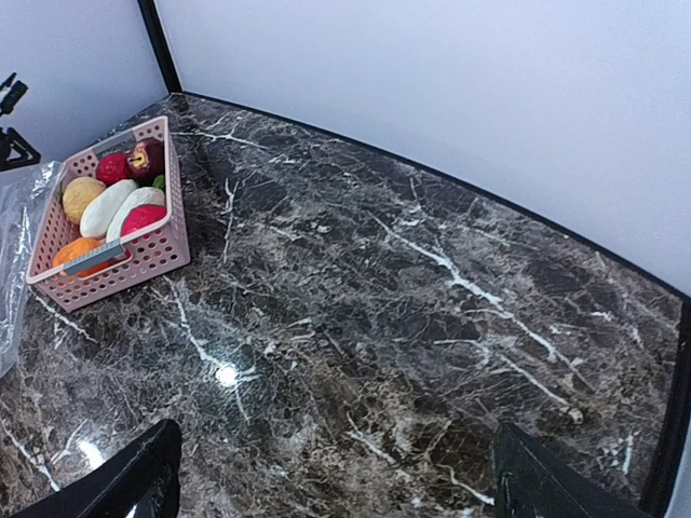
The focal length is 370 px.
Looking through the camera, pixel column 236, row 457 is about 28.4 cm away.
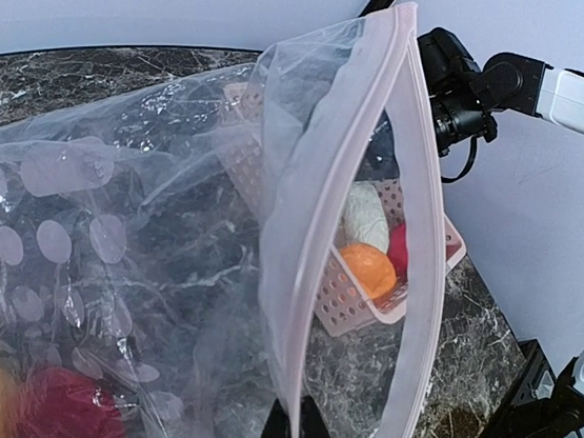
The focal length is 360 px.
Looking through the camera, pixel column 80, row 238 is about 27.5 cm away.
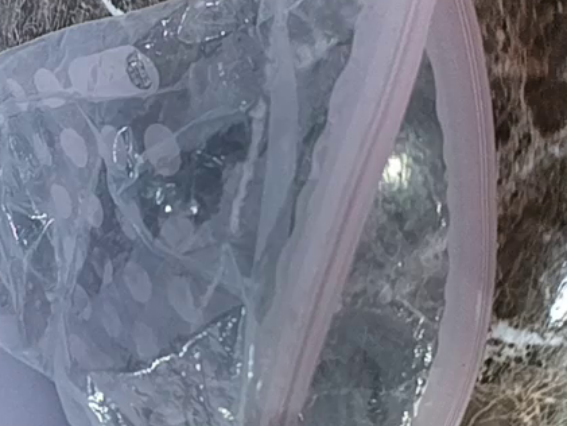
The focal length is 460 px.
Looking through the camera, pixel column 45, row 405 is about 44.7 cm away.
